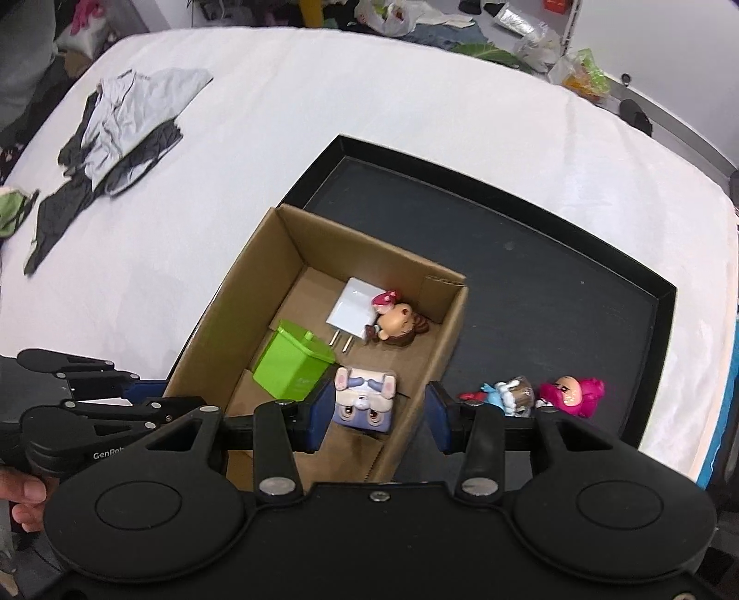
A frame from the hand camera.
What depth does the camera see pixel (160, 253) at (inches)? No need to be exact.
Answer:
15 inches
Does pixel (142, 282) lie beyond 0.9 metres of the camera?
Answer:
no
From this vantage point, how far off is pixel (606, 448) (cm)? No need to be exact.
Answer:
6 centimetres
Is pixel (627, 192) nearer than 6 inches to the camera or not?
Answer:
no
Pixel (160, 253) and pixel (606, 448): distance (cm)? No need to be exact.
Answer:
47 centimetres
